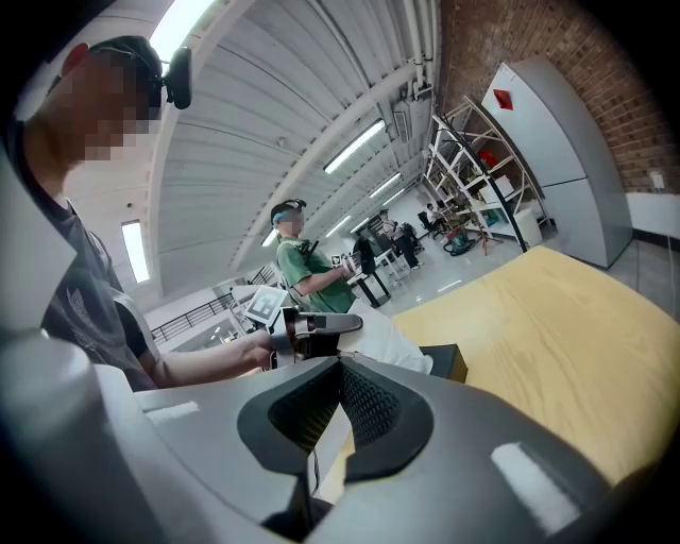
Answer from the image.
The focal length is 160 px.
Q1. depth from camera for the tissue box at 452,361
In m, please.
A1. Approximately 0.213 meters.

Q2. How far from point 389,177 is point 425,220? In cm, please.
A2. I'd say 190.6 centimeters.

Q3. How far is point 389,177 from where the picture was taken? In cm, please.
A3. That's 490.0 centimeters.

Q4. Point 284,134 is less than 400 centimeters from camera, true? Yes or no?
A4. yes

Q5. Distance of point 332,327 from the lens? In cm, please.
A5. It's roughly 24.1 centimeters from the lens.

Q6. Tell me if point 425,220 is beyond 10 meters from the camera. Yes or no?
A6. no

